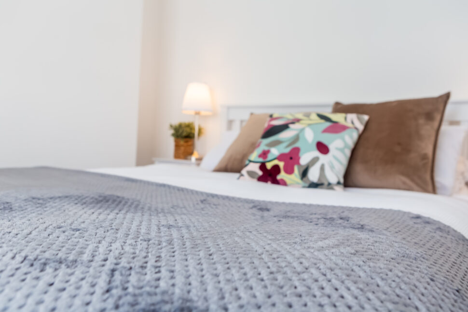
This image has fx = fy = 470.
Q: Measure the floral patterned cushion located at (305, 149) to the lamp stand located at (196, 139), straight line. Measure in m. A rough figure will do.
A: about 1.24 m
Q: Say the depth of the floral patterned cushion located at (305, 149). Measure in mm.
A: about 1734 mm
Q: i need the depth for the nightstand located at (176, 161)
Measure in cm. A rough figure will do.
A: about 281 cm
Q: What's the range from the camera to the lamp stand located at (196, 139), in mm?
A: about 2866 mm
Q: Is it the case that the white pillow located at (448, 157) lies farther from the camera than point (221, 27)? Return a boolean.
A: false
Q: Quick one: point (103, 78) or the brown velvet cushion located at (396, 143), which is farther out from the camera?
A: point (103, 78)
